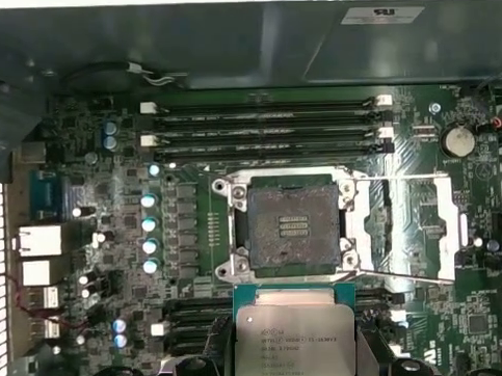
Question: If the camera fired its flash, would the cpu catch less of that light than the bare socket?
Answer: No.

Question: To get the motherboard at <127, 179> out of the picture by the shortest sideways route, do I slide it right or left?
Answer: Left.

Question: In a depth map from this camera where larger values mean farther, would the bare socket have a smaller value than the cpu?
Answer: No.

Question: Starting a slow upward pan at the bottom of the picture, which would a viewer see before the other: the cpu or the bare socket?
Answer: The cpu.

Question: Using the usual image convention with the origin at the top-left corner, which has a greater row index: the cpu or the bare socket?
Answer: The cpu.

